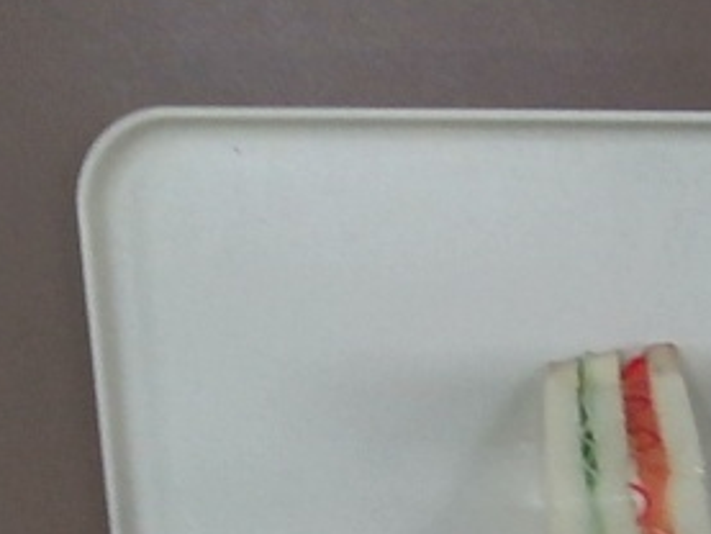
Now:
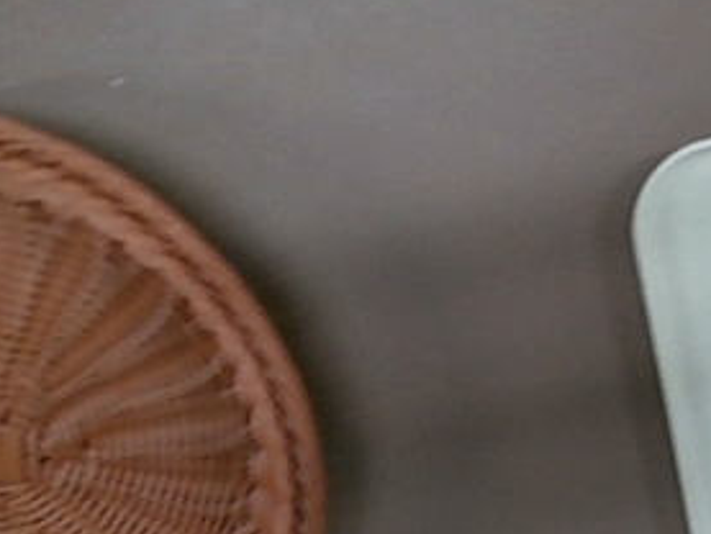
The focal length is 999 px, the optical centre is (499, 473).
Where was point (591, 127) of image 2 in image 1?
[56, 60]
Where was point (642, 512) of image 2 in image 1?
out of view
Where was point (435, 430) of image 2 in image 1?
out of view
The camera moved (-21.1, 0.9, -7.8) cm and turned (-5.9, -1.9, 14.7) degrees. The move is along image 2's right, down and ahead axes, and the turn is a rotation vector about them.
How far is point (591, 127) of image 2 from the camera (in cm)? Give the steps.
Same point in image 1: (56, 60)
Lens distortion: small
Corrected for the turn = (56, 60) rotated by (5.9, 1.9, -14.7) degrees = (-29, 71)
Shift in x = -29 - 591 = -620 px
Pixels from centre = -29 - 499 = -528 px
Depth = (focal length * move right - pixels from centre * move ahead) / shift = (999 * (-21.1) - (-528) * (-7.8)) / (-620) = (-21078.9 - 4118.4) / (-620) = -25197.3 / (-620) = 40.6 cm
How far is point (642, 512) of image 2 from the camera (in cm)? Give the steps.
Same point in image 1: out of view, so can't triangulate
Depth by eye ≈ 47.2 cm
